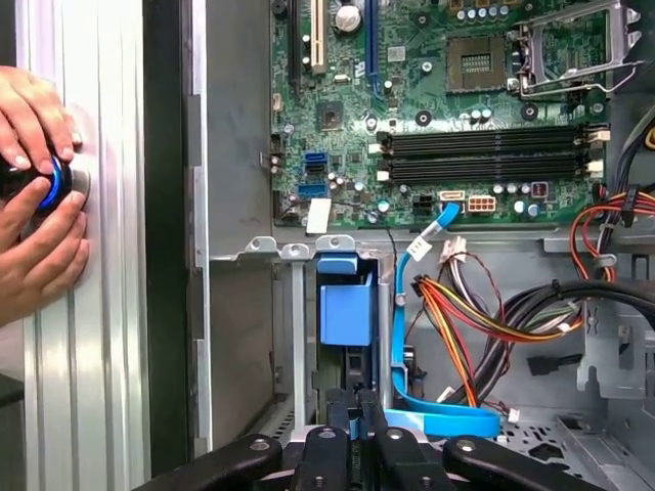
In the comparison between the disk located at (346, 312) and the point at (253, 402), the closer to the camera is the disk located at (346, 312).
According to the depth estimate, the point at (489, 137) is 29.0 cm from the camera.
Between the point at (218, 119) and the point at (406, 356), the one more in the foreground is the point at (218, 119).
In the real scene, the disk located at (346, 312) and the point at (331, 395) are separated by 3.7 cm, point to point.
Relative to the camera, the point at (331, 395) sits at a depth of 15.4 cm.
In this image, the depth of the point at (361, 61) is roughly 31.3 cm.
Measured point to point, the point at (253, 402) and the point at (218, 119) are 19.0 cm apart.
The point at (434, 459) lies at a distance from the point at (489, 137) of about 24.6 cm.
